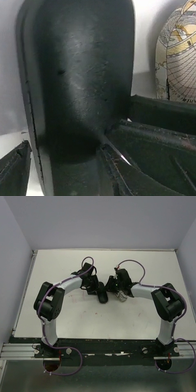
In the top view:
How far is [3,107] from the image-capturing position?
14.2 cm

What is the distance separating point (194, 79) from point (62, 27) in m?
0.101

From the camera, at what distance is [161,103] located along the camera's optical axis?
0.162 metres

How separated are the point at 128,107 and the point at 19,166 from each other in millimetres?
79

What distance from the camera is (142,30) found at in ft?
0.574

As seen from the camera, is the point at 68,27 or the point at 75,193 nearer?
the point at 68,27

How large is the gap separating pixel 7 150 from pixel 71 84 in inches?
2.73

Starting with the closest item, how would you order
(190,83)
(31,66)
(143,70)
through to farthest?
(31,66)
(190,83)
(143,70)

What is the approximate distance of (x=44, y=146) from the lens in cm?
14.0

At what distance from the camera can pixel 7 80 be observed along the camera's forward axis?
0.136 metres

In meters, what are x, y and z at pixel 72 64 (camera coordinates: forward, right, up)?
(0.122, -0.012, 0.016)

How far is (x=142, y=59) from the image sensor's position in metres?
0.189

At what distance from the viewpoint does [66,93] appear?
0.127m

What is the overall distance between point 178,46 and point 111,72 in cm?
5.1

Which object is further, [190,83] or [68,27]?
[190,83]

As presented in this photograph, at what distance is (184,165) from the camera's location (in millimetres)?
124

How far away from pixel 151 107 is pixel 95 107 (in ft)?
0.134

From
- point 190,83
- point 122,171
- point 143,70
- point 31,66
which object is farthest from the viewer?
point 143,70

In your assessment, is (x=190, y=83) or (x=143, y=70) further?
(x=143, y=70)

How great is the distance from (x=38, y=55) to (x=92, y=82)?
3.2 centimetres

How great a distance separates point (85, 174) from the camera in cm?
15.8

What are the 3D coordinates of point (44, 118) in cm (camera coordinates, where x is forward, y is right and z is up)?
(13.1, -2.9, -1.1)

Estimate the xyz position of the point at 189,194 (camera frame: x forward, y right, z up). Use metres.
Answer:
(0.128, 0.046, -0.049)
